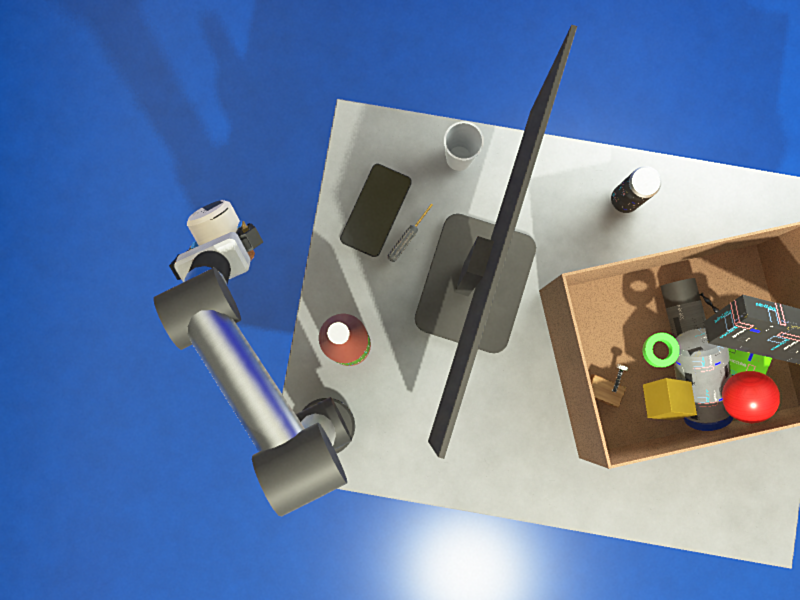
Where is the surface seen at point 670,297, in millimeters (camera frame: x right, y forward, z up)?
(463, 1527, 4)

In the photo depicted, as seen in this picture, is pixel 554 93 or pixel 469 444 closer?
pixel 554 93

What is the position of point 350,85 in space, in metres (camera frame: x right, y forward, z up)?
(-0.129, 2.318, 0.557)

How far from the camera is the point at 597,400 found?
155.5cm

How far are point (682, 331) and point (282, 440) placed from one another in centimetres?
81.8

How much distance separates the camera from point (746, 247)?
158.4cm

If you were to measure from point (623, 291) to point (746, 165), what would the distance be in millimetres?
940

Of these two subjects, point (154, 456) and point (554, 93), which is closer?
point (554, 93)

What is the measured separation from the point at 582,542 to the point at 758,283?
90.2cm

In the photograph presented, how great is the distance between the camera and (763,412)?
1349mm

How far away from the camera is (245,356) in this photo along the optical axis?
3.419ft

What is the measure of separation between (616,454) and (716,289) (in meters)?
0.363

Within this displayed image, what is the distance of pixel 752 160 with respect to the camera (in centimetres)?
230.1

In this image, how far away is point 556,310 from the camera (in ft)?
4.794

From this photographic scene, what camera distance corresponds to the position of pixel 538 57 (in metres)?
2.328

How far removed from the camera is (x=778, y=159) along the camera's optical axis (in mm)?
2302

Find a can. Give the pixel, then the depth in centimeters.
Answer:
(636, 189), 146.1 centimeters

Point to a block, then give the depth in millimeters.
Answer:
[606,390], 1526 millimeters

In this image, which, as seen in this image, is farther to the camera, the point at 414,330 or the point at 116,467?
the point at 116,467
